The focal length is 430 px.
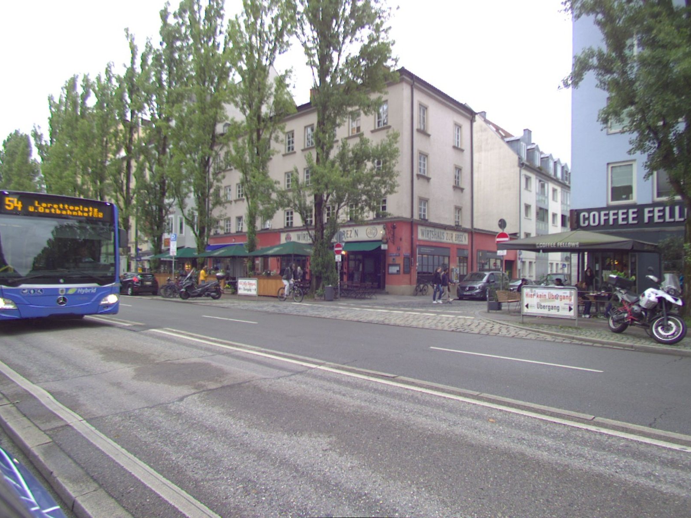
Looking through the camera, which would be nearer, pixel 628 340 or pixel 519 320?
pixel 628 340

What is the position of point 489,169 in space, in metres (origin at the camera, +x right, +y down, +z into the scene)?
(14.26, -8.60, 42.16)

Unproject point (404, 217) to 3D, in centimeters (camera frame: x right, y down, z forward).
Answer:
(374, -253, 2688)

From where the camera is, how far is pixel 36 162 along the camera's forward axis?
69000 millimetres

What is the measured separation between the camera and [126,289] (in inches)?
1060

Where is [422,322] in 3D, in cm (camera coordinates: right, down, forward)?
(232, 185, 1287)

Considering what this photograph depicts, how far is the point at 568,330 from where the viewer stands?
10.5m

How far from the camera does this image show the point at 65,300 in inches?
390

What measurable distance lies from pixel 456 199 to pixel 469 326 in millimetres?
21276

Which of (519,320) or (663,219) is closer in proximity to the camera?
(519,320)

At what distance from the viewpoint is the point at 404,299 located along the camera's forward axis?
25.3 metres

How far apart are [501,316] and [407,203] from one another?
13.8 meters

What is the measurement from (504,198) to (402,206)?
61.4ft

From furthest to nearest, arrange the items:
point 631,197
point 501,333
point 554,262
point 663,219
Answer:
point 554,262
point 631,197
point 663,219
point 501,333

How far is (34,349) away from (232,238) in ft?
108

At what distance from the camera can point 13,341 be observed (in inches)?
330

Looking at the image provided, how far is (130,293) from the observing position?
88.0ft

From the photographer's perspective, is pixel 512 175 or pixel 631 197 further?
pixel 512 175

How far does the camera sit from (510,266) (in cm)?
3987

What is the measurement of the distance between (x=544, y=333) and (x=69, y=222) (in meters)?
11.5

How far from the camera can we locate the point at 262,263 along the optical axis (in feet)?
121

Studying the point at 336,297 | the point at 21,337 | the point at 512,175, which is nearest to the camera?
the point at 21,337

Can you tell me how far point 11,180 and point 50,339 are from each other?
3291 inches
